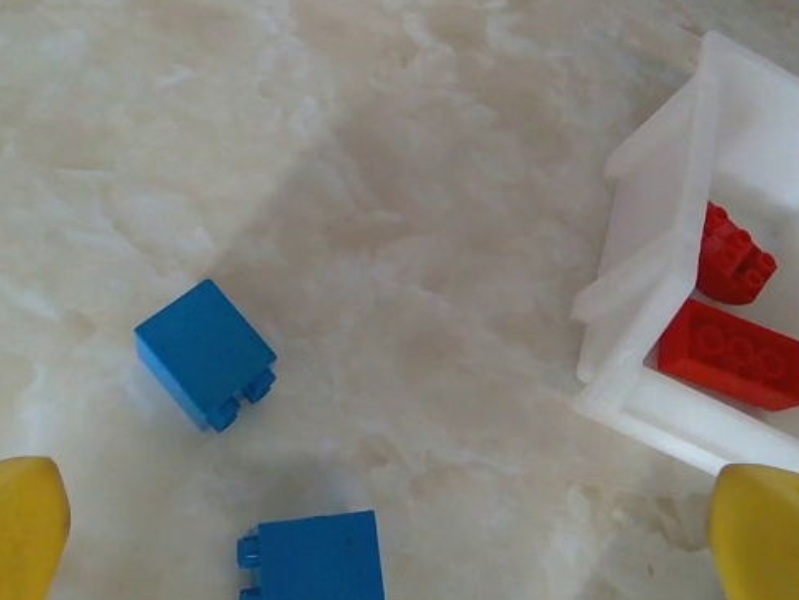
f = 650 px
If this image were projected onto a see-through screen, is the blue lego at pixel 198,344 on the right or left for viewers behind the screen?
right
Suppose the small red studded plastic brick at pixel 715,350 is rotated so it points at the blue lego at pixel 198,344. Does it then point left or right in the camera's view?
left
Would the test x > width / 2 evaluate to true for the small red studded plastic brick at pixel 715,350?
yes
